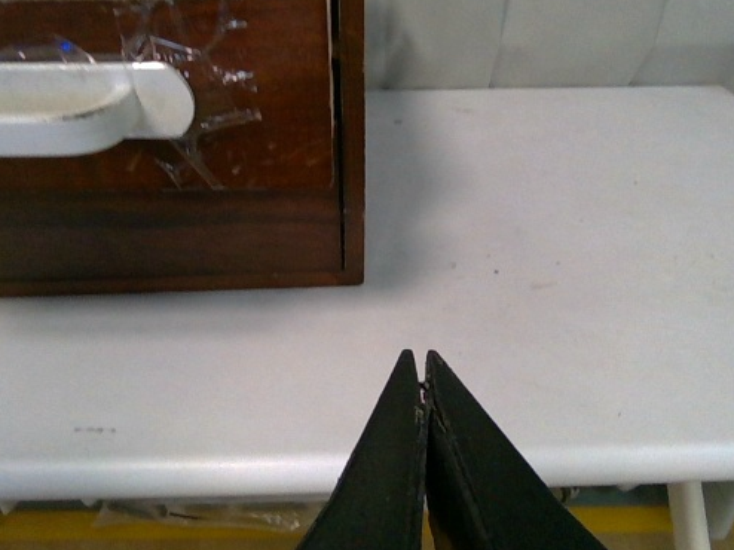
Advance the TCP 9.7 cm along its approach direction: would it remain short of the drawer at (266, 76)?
yes
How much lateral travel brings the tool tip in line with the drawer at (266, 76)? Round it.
left: 4 cm
